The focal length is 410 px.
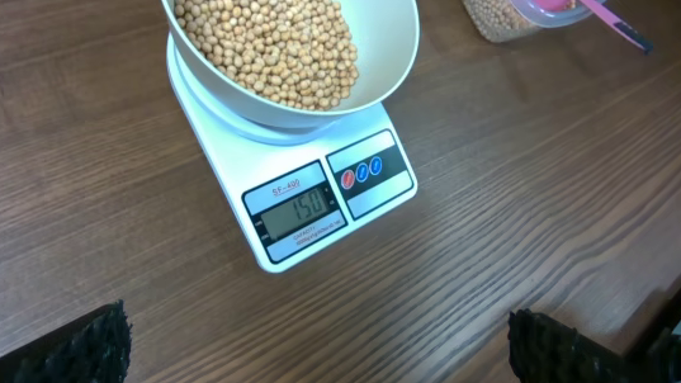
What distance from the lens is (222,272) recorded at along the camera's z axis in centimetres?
28.5

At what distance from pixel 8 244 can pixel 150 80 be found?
140 mm

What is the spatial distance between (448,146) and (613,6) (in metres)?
0.404

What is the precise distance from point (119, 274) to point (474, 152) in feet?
1.066

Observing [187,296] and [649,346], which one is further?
[649,346]

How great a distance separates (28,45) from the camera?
0.881ft

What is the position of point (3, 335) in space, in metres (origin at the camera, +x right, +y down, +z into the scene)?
(-0.192, 0.082, 0.228)

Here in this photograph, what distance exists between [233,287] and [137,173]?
103 mm

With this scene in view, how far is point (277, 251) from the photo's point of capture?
288 mm

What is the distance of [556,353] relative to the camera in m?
0.084

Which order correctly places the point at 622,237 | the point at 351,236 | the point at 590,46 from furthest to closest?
the point at 590,46 > the point at 622,237 > the point at 351,236

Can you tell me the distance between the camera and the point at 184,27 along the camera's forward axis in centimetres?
25.1

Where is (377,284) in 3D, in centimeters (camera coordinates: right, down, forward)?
(2.9, 7.4, 33.1)

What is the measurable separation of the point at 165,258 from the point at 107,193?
0.057 metres

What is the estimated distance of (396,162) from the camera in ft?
1.130

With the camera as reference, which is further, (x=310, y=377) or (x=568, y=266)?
(x=568, y=266)

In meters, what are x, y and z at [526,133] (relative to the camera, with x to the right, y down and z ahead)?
(0.201, -0.062, 0.446)

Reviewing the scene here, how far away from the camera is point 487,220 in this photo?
0.395 m

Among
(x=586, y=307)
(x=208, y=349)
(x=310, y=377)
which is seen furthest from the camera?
(x=586, y=307)

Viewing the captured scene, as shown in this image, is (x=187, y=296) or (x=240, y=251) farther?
(x=240, y=251)

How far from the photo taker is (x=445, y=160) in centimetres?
39.1

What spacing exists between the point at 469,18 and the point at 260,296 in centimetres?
37.1

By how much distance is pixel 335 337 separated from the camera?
0.307 meters
